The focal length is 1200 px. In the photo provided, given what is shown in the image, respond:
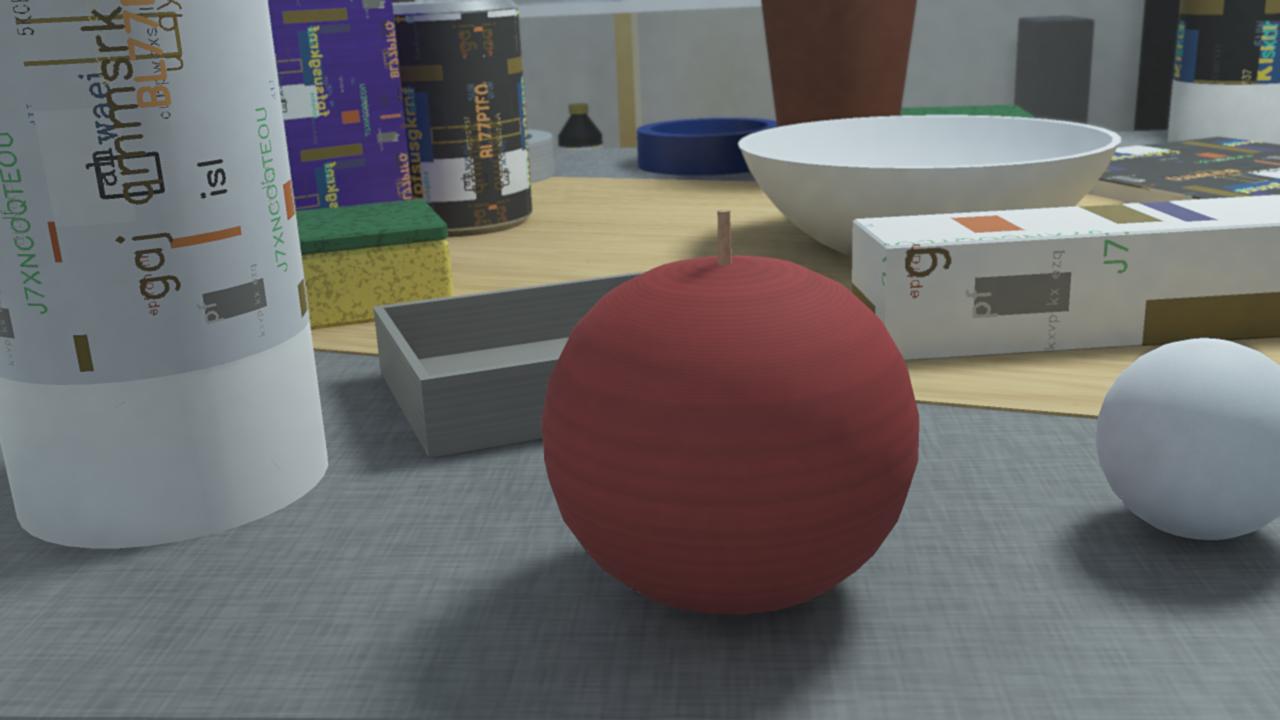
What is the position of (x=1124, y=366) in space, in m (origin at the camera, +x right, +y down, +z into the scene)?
(0.147, 0.002, 0.363)

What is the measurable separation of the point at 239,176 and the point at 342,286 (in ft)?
0.555

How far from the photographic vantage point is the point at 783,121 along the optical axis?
667mm

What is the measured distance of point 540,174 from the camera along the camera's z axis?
2.410 feet

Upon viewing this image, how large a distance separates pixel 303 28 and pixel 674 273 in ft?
1.046

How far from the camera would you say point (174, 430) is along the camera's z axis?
271 mm

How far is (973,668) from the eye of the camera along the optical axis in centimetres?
21.5

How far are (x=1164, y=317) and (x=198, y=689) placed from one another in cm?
30.2

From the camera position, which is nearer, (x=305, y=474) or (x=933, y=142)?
(x=305, y=474)

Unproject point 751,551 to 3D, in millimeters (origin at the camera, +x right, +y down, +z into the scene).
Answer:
(19, 33, 206)

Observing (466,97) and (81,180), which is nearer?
(81,180)

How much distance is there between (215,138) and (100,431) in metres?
0.070

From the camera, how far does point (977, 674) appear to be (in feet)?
0.699

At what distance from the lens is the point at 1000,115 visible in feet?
2.497

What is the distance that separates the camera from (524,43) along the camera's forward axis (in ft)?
14.038

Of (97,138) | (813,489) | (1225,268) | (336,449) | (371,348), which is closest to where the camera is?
(813,489)

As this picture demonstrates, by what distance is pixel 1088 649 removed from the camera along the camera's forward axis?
21.9 centimetres
